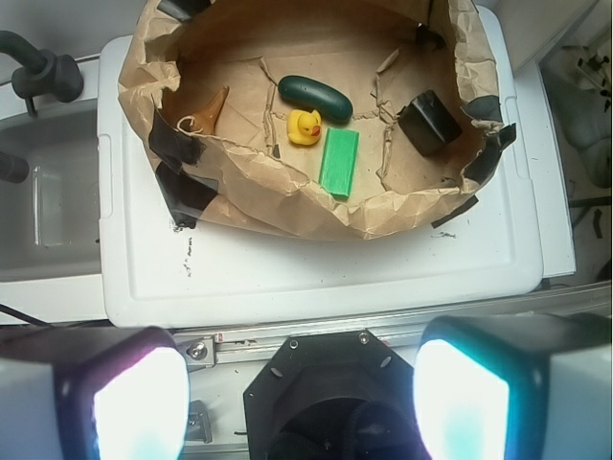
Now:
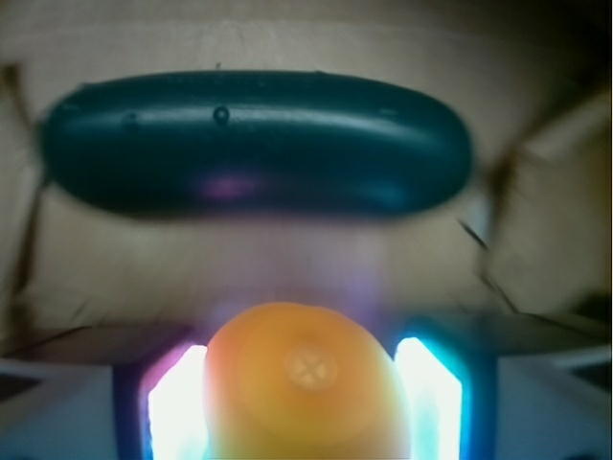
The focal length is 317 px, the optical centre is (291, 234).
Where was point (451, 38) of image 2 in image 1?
[362, 49]
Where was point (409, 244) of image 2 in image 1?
[355, 97]
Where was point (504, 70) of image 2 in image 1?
[377, 54]
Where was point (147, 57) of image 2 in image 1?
[291, 60]
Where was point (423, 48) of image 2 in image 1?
[355, 52]
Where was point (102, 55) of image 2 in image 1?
[281, 60]
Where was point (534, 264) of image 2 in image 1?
[391, 101]
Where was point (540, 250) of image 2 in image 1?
[393, 97]
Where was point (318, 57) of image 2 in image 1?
[330, 57]
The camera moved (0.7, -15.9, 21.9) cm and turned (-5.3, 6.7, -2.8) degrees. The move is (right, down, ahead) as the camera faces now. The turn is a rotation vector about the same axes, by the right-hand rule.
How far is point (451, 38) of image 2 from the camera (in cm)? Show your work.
In image 1: (362, 49)
Lens distortion: too large to triangulate
Depth by eye ≈ 7.1 cm
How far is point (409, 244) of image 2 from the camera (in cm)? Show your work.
In image 1: (355, 97)
Lens distortion: small
Corrected for the turn = (355, 97) rotated by (5.3, -6.7, 2.8) degrees = (327, 66)
Shift in y = 66 − 244 = -178 px
Pixels from centre = 66 − 234 = -168 px
Depth = (focal length × move down − pixels from centre × move ahead) ÷ shift = (317 × (-15.9) − (-168) × 21.9) ÷ (-178) = (-5040.3 − (-3679.2)) ÷ (-178) = -1361.1 ÷ (-178) = 7.6 cm
